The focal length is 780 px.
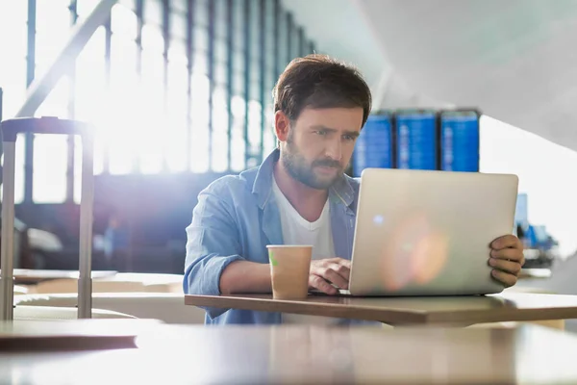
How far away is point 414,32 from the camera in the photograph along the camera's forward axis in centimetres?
644

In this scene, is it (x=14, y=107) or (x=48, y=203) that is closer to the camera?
(x=14, y=107)

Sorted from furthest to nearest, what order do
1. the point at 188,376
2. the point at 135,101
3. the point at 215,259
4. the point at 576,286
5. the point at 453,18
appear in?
the point at 135,101 > the point at 453,18 > the point at 576,286 > the point at 215,259 > the point at 188,376

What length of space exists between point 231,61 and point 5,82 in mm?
10468

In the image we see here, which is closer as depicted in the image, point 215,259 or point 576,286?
point 215,259

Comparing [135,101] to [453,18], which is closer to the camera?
[453,18]

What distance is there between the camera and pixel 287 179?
207cm

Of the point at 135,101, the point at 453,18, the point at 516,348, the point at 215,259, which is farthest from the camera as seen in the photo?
the point at 135,101

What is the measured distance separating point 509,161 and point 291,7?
15.6 metres

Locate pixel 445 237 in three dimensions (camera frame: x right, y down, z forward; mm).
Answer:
(292, 83, 1458)

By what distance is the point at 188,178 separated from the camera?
14.3 ft

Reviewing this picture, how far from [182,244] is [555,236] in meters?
2.82

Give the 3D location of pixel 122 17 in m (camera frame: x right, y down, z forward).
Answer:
(-3.12, -3.28, 14.75)

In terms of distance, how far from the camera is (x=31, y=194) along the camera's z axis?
10141 mm

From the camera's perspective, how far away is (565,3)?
18.8 feet

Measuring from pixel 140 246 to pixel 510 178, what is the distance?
439cm

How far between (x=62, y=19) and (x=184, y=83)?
6.07m

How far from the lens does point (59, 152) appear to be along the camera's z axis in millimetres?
12695

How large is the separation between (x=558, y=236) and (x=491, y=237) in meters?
4.38

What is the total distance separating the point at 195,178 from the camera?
436cm

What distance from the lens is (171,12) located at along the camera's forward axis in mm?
17594

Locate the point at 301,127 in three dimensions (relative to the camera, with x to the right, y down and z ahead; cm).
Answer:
(3, -17, 200)

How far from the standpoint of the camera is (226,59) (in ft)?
66.6
